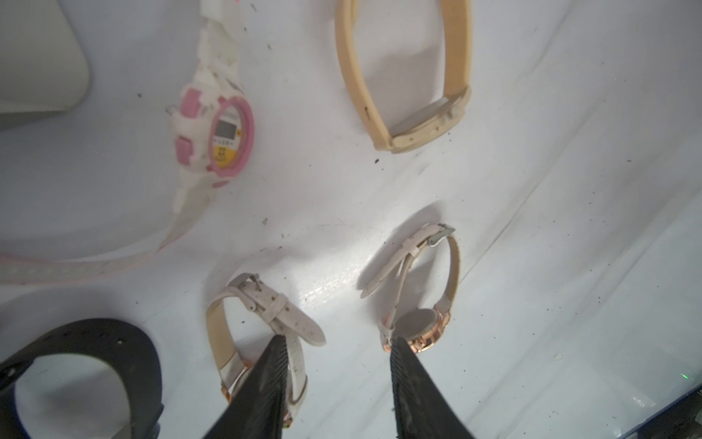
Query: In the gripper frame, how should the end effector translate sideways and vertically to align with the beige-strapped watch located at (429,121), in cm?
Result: Right: 2.7 cm / up: 7.7 cm
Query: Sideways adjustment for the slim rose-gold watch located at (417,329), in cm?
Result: Right: 3.6 cm
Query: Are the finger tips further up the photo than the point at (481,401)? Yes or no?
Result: Yes
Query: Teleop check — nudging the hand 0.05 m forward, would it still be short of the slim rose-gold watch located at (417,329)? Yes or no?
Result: No
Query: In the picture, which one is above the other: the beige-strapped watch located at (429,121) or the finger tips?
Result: The beige-strapped watch located at (429,121)
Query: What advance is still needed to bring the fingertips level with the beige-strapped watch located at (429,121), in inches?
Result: 1.0 in
